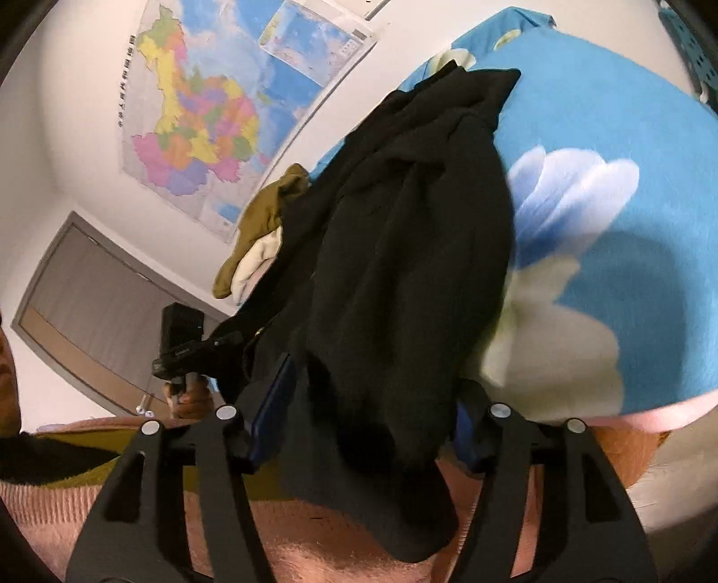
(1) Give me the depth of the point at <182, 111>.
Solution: Around 20.9 in
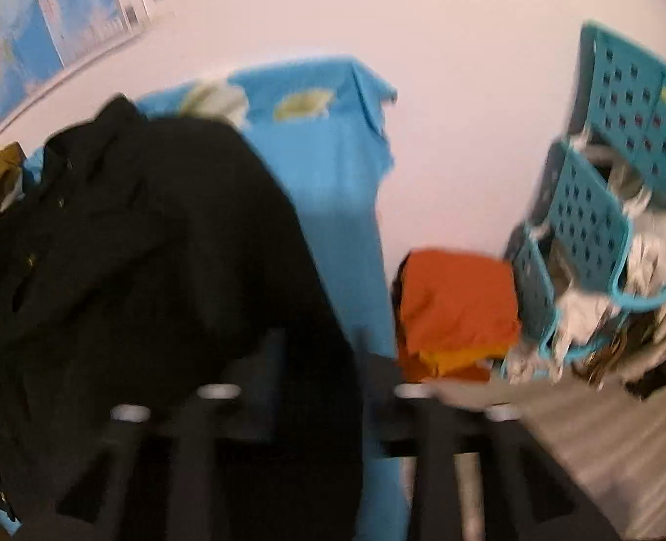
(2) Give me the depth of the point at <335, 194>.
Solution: Around 7.6 in
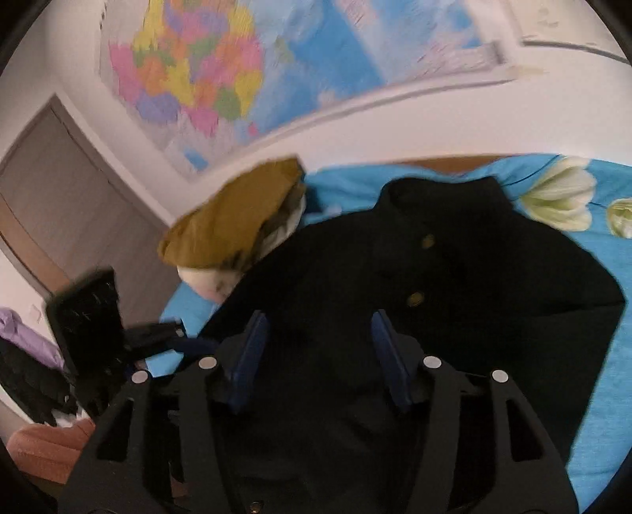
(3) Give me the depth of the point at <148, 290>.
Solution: Around 49.7 in
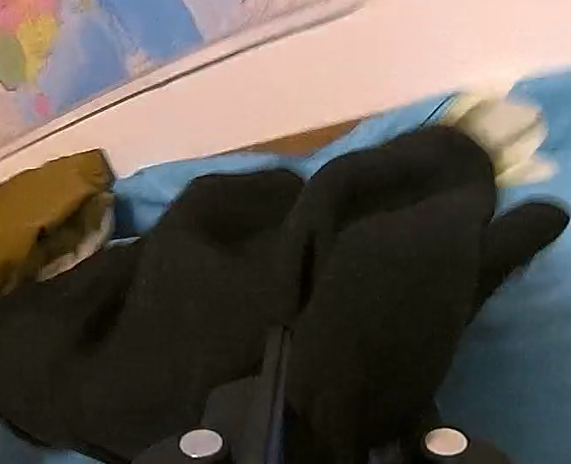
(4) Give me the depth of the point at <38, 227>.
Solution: Around 19.5 in
